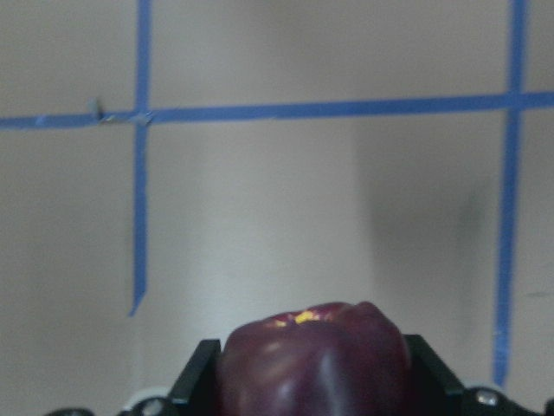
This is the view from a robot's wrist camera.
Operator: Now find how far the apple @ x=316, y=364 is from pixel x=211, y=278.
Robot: 6.4 inches
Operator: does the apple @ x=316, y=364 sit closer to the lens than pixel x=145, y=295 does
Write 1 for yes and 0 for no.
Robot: 1
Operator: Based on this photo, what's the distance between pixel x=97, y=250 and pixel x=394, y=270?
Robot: 8.2 inches
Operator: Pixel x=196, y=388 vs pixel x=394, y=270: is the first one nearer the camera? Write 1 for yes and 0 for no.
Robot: 1
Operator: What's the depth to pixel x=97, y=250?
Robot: 11.4 inches
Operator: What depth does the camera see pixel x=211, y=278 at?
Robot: 11.0 inches
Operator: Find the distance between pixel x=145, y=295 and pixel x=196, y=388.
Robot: 7.2 inches
